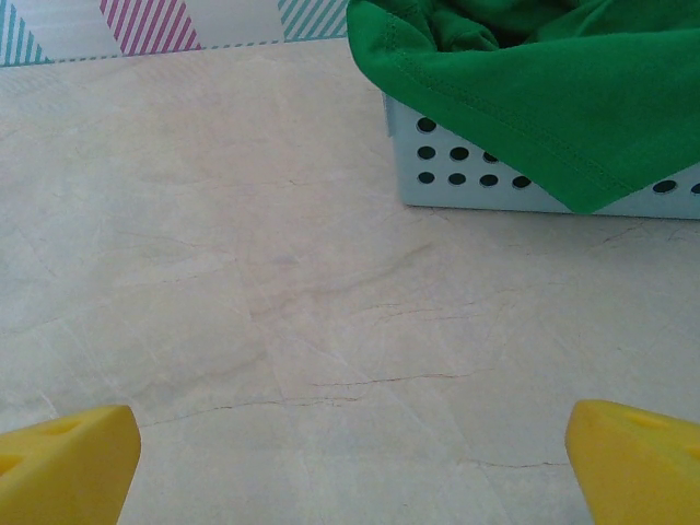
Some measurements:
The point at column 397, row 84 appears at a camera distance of 166 millimeters.
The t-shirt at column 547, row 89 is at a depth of 150 millimeters.
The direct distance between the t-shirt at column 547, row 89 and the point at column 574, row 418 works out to 114 millimeters.
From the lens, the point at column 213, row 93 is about 343 millimeters away.
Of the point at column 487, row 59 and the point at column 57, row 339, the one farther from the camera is the point at column 57, row 339.
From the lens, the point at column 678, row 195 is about 188 millimeters away.
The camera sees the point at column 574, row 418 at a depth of 91 millimeters.
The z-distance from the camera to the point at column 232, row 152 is 287 millimeters.
